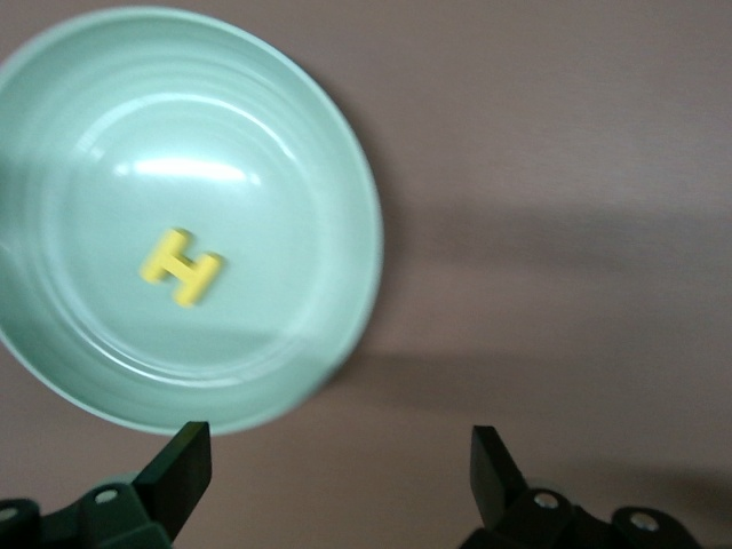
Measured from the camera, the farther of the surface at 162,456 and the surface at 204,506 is the surface at 204,506.
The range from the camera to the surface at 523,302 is twenty-four centimetres.
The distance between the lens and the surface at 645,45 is twenty-one centimetres.
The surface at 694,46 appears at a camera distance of twenty-one centimetres.
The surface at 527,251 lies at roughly twenty-three centimetres from the camera.
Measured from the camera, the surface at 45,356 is twenty-two centimetres away.
